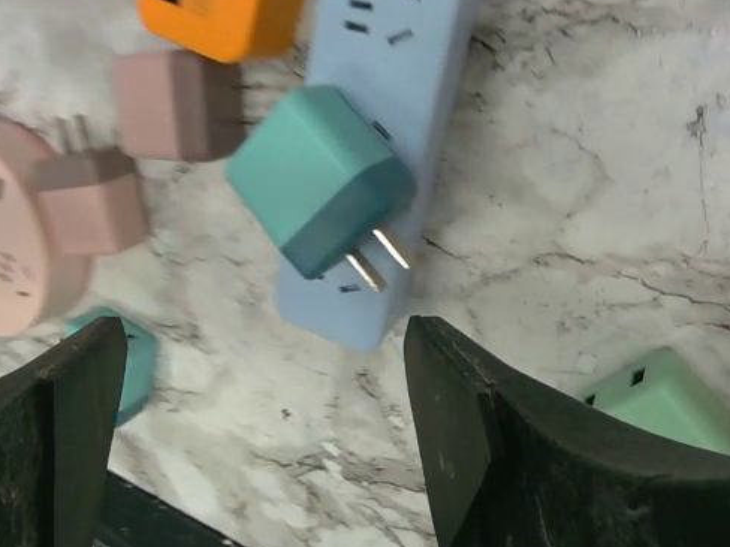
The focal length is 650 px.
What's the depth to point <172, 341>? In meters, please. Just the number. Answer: 0.309
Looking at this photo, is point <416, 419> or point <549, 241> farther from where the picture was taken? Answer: point <549, 241>
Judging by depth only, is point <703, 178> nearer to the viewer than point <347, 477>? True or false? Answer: true
